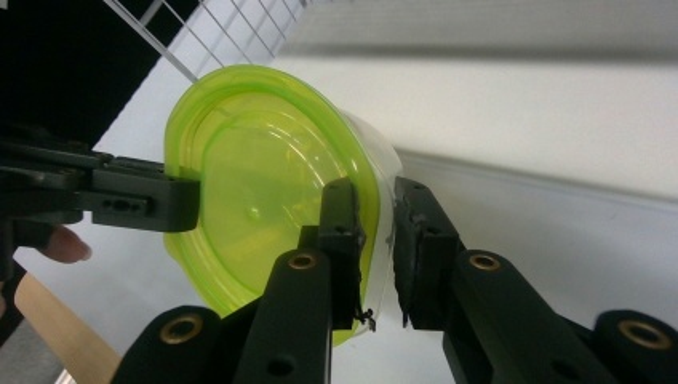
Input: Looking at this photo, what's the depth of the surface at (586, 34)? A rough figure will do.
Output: 22 centimetres or so.
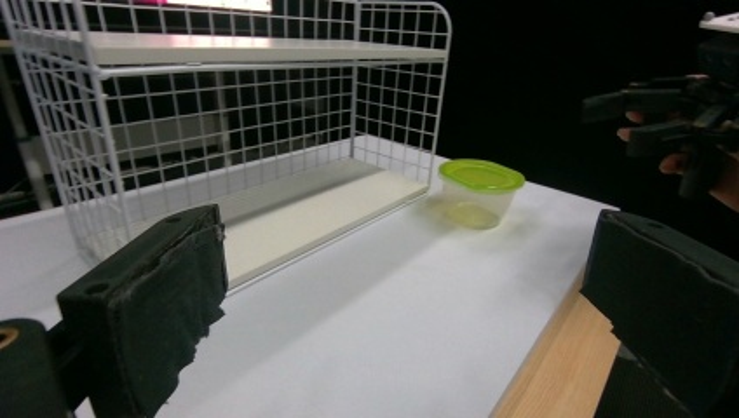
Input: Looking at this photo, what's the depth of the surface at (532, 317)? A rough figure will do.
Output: 33 centimetres or so.
